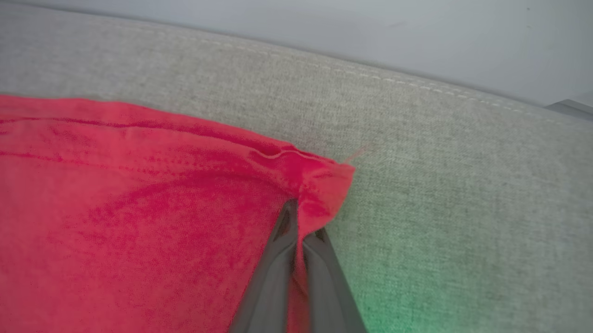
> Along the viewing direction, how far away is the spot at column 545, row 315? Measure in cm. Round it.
10 cm
